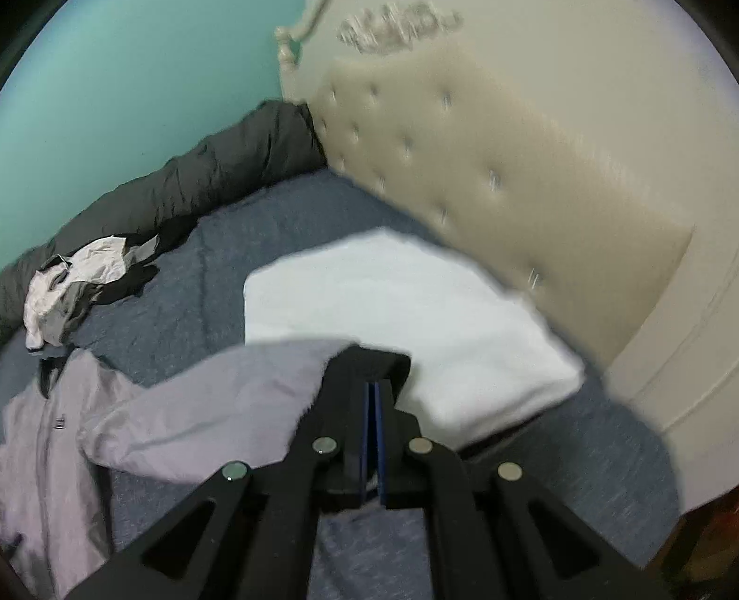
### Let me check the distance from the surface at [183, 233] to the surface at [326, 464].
About 789 millimetres.

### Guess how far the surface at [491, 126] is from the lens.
About 269 millimetres.

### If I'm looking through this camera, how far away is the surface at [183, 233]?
About 645 millimetres.

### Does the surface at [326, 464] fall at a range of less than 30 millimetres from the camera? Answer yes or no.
No.

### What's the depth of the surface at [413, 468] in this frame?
About 69 millimetres.

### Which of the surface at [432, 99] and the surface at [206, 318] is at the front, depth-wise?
The surface at [432, 99].

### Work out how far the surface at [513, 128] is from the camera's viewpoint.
About 246 millimetres.

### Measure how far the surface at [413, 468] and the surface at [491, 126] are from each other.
About 345 millimetres.

